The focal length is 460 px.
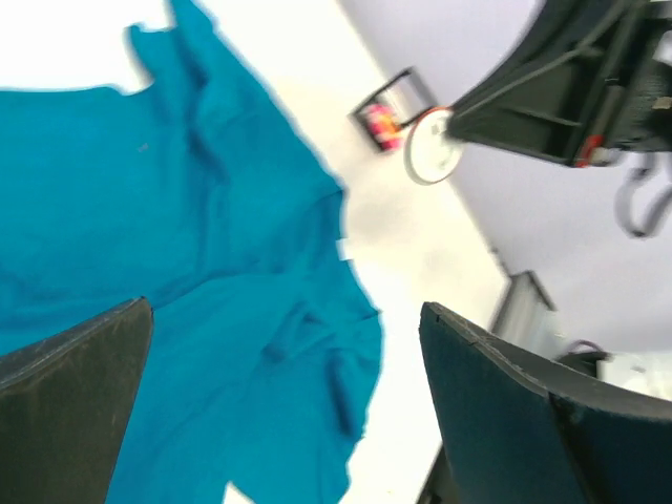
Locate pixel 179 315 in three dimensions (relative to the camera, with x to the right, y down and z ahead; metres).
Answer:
(-0.126, 0.051, 0.353)

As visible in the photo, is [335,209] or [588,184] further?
[588,184]

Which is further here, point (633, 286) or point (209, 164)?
point (633, 286)

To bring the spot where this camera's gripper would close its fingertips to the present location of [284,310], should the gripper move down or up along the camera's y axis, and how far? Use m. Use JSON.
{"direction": "down", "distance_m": 0.031}

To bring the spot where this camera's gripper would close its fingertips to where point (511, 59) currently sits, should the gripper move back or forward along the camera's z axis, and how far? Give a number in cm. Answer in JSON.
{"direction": "forward", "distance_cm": 13.2}

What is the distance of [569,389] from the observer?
0.265ft

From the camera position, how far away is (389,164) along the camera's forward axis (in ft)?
2.17

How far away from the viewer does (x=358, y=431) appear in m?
0.44

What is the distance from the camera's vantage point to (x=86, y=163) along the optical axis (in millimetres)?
344

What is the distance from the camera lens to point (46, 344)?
0.10 meters

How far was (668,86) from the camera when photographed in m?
0.30

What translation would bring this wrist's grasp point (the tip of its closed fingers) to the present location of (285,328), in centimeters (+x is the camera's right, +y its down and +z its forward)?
(-2.7, 4.7, 23.9)

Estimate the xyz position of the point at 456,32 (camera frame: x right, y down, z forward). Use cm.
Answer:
(18.4, -34.0, 71.9)

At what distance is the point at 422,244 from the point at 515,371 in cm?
57.2

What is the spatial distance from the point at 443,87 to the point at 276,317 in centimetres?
55.8

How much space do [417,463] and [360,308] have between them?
0.18 meters

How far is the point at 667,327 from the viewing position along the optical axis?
31.45 inches

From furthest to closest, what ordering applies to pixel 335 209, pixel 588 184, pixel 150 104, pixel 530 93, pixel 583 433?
pixel 588 184 → pixel 335 209 → pixel 150 104 → pixel 530 93 → pixel 583 433

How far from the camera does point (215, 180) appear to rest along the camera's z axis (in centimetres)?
42.6

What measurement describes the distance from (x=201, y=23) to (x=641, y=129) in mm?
413

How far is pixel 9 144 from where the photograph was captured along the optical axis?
307 millimetres

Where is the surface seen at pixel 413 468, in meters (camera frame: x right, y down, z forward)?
(0.082, 0.234, 0.493)

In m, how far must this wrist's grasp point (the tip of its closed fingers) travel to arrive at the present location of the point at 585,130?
0.23

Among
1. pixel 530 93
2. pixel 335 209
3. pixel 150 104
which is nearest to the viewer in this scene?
pixel 530 93

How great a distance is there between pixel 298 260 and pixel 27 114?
0.27 meters

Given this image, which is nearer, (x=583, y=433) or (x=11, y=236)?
(x=583, y=433)
